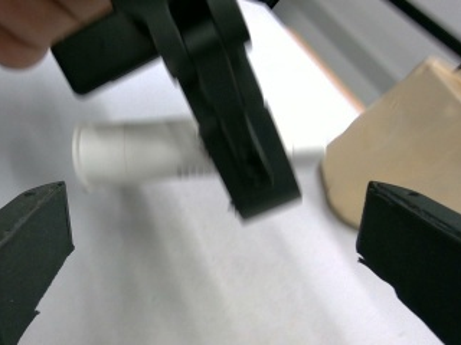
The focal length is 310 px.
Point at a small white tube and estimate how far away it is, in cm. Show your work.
Pixel: (127, 154)
Edge pixels: (139, 122), (146, 180)
Size in the image = √((146 − 139)² + (180 − 122)²) = 58 px
Actual size ≈ 2.4 cm
Depth = focal length × actual size ÷ size in the image = 310 × 2.4 ÷ 58 = 12.8 cm
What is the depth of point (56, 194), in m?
0.083
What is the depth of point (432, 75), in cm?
19.8
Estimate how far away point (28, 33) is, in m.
0.107
